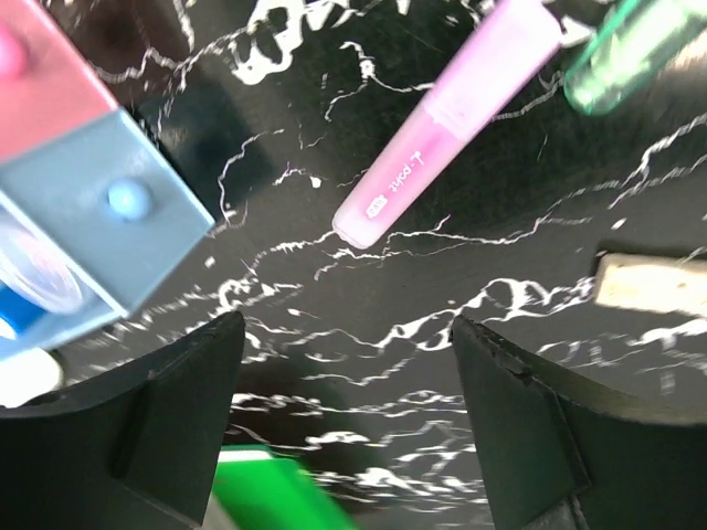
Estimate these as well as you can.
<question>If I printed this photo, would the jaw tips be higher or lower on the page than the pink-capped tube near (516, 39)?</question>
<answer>lower</answer>
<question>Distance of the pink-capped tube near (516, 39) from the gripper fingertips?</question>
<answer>~10.8 centimeters</answer>
